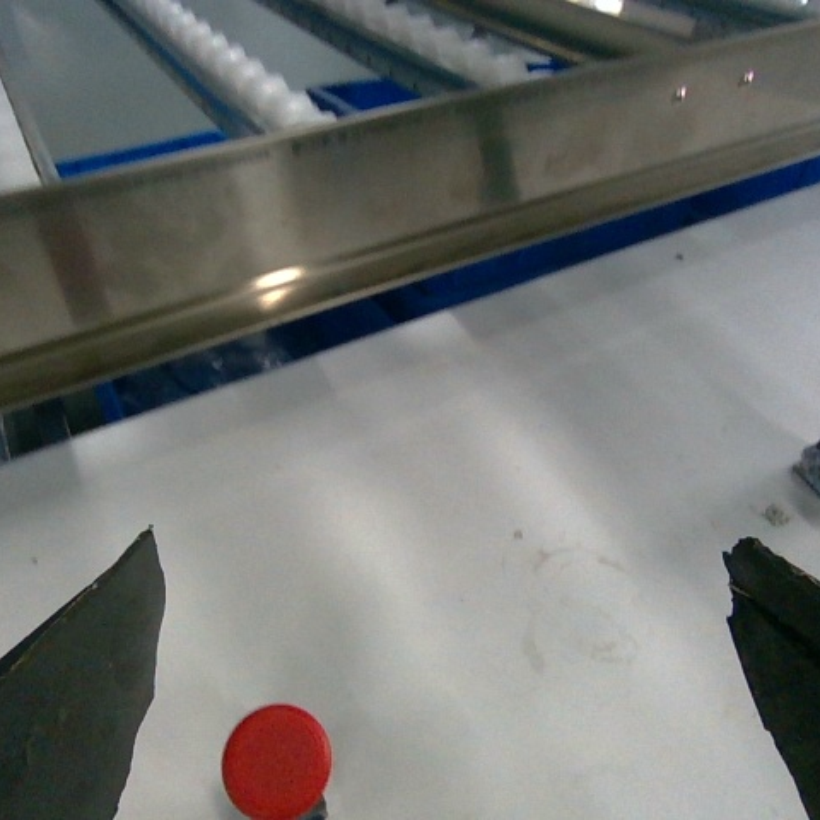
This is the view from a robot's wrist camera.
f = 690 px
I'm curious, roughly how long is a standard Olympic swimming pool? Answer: 50 metres
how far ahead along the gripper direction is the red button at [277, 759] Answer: 68 mm
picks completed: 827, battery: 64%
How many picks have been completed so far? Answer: 827 picks
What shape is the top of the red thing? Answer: Its top is round.
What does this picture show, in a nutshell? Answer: It shows a gripper's view of a whitish work surface with a red-topped item on it, beside a metal rail and rollers.
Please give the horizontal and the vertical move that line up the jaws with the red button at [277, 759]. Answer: Left 44 mm, down 150 mm
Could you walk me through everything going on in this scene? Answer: A pale, slightly stained surface fills most of the view, with a round red object near the bottom and dark gripper fingers at both lower edges. Behind it runs a shiny metal rail, with rows of white rollers and some blue parts beyond.
